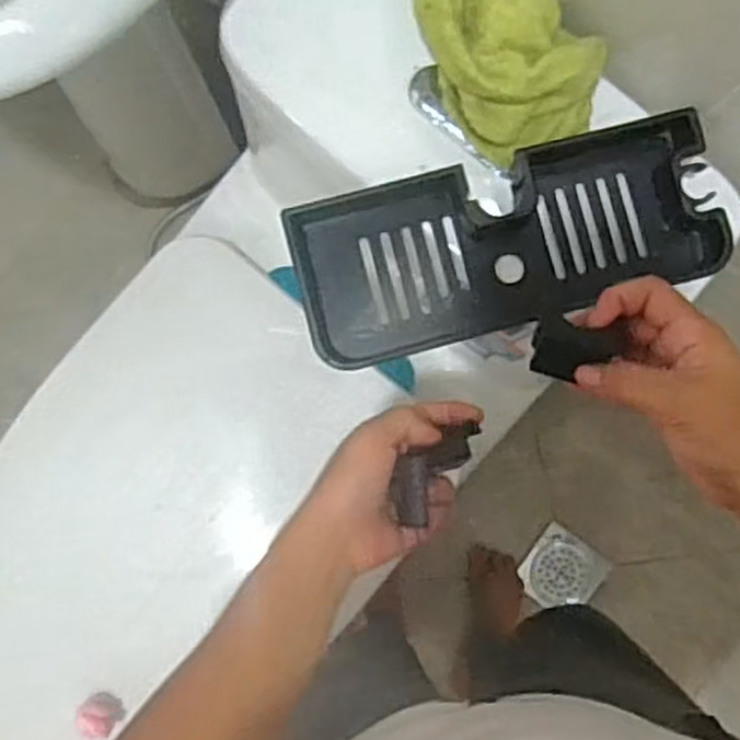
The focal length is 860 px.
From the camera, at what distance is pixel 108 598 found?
0.82 metres

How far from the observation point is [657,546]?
1.26m

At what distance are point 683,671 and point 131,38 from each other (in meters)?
1.11

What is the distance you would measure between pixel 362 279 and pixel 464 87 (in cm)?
14.7

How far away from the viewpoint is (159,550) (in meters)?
0.82

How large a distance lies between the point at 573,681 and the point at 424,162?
1.508 feet

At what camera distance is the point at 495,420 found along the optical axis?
88.2 centimetres

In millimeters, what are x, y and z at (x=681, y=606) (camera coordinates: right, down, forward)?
(451, 338, 1252)

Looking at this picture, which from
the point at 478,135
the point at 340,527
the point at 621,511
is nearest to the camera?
the point at 340,527

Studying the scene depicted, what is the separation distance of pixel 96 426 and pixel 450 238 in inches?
16.55

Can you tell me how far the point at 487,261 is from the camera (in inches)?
23.34

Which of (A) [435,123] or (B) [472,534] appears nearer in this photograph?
(A) [435,123]

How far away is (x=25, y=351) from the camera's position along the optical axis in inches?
48.92

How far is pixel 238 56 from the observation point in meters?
0.59

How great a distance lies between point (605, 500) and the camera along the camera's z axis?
4.200 feet

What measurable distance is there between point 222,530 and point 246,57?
1.413ft

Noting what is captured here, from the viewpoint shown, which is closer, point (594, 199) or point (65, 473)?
point (594, 199)

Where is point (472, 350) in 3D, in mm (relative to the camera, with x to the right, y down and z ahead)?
(105, -22, 868)

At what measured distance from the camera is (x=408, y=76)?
1.975 ft

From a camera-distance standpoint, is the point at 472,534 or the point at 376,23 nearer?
the point at 376,23

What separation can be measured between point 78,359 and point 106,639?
10.22 inches

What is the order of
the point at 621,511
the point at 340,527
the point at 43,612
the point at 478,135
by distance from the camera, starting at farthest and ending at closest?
the point at 621,511 → the point at 43,612 → the point at 478,135 → the point at 340,527

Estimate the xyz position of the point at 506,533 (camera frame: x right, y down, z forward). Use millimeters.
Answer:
(206, 242, 1304)
